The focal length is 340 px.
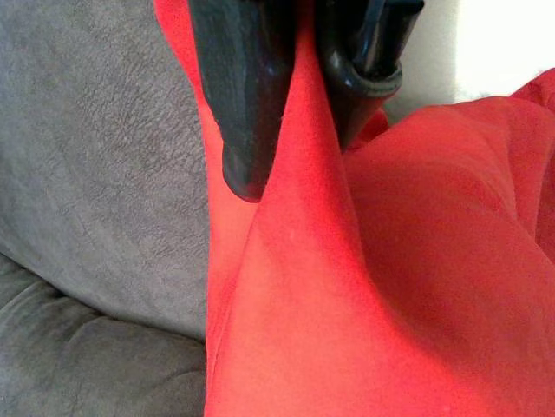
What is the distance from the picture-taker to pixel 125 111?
0.660 feet

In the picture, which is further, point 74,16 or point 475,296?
point 74,16

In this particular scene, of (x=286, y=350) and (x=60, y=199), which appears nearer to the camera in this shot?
(x=286, y=350)

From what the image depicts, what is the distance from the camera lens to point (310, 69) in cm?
5.6

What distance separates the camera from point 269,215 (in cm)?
6.1

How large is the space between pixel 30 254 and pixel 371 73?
379 millimetres

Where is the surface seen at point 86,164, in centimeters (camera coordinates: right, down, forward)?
(-13.0, -2.9, 22.9)

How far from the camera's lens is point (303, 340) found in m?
0.062

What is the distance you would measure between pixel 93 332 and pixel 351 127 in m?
0.263

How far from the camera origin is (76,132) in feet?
0.734

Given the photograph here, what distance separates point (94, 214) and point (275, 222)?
0.224 meters

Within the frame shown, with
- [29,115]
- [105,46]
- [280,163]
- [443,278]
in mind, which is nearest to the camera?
[280,163]

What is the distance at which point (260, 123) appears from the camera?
0.060m

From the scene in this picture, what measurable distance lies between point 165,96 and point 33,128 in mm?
129

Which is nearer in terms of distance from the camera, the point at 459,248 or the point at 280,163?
the point at 280,163

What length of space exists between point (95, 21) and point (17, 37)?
0.078 meters

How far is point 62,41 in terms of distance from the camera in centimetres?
20.7

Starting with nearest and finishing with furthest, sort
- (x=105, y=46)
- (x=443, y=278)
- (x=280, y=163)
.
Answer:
1. (x=280, y=163)
2. (x=443, y=278)
3. (x=105, y=46)

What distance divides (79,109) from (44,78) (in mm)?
37

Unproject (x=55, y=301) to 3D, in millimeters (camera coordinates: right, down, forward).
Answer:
(-197, 83, 299)

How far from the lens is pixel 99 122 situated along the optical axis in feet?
0.695

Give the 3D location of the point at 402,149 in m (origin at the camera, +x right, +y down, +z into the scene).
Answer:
(0.043, -0.020, 0.121)

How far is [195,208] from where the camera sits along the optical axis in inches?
8.01
